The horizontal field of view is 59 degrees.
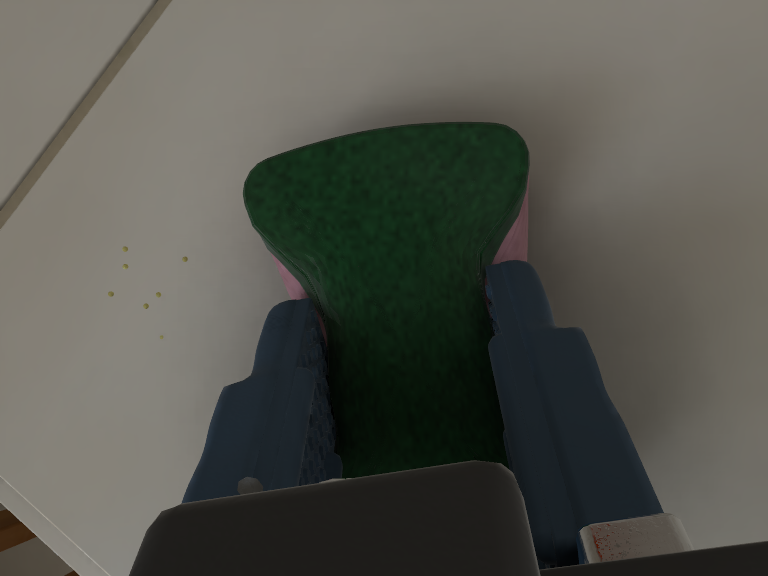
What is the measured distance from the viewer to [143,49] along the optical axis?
0.191 meters

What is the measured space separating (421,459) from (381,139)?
6.9 cm

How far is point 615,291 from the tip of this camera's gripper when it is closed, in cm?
5.3

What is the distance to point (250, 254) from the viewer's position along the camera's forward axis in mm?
181

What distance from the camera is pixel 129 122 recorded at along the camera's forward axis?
189 millimetres

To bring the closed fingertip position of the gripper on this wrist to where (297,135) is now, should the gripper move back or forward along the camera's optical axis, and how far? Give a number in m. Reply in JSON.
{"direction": "forward", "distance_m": 0.025}

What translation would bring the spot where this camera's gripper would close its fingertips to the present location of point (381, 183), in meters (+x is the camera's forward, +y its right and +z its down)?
(-0.011, -0.006, -0.033)

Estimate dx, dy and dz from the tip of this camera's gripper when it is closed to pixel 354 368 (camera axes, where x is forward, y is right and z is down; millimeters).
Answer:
(-13, -12, 7)

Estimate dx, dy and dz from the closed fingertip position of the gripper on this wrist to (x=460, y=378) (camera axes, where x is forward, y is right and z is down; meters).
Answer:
(-0.017, 0.010, 0.009)

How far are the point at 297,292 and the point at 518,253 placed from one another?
0.052m

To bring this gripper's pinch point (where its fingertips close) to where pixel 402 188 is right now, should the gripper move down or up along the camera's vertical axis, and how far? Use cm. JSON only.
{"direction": "up", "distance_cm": 3.2}

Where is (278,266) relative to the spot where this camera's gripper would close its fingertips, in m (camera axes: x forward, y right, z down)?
(0.001, -0.030, -0.015)

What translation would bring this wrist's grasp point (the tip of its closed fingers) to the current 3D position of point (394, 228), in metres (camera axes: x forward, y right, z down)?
(-0.012, -0.003, -0.023)

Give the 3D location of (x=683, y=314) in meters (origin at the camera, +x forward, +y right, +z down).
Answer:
(0.165, 0.073, 0.006)

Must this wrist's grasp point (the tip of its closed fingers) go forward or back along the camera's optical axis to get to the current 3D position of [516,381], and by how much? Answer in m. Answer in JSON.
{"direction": "back", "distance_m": 0.046}

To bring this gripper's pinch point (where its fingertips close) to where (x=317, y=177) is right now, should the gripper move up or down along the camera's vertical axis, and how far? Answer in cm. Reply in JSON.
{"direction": "up", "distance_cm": 3.4}

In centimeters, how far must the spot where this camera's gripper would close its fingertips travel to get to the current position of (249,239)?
5.3

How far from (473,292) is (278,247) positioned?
44mm

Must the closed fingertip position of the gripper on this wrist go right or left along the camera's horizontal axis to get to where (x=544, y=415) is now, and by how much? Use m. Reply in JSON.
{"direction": "right", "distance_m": 0.019}

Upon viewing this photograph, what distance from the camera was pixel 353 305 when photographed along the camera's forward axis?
0.146m
